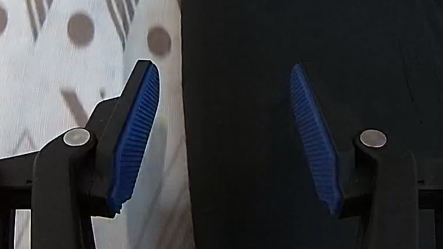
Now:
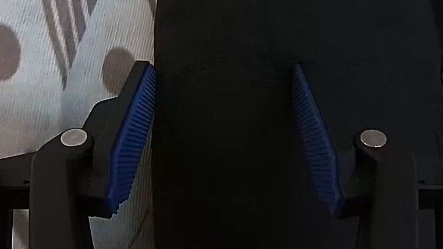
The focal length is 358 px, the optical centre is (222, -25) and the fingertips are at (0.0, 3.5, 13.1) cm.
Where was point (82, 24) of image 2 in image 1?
[132, 11]
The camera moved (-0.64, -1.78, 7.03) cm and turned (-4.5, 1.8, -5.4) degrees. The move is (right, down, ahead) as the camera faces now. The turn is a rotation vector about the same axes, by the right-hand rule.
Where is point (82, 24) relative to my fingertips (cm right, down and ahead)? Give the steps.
In image 1: (132, 11)
Lens distortion: noticeable, but triangulation still works here
Corrected for the turn = (132, 11) rotated by (4.5, -1.8, 5.4) degrees = (119, -26)
Parallax in y = -26 - 24 = -50 px
Pixels from centre = -26 - (-25) = -1 px
Depth = (focal length * move down - pixels from centre * move ahead) / parallax = (358 * (-1.78) - (-1) * 7.03) / (-50) = (-637.24 - (-7.03)) / (-50) = -630.21 / (-50) = 12.6 cm
Right of the camera ≈ -5.2 cm
Down from the camera ≈ 1.8 cm
Offset = (right, down, depth) - fingertips = (-5.2, 1.8, 12.6) - (0.0, 3.5, 13.1) = (-5.2, -1.7, -0.5) cm
If I closed now, would that point be between the fingertips? no
